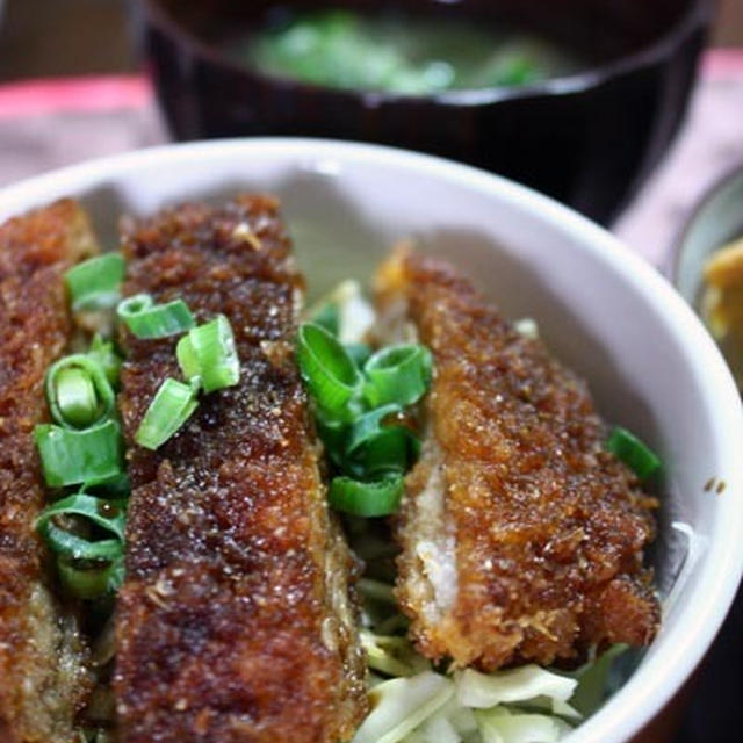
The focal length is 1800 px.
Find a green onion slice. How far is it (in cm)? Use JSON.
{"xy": [327, 370], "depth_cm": 27.4}
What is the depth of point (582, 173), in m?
0.358
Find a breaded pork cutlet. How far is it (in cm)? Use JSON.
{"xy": [510, 495], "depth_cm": 25.6}
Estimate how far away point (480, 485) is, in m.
0.256
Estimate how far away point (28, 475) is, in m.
0.259
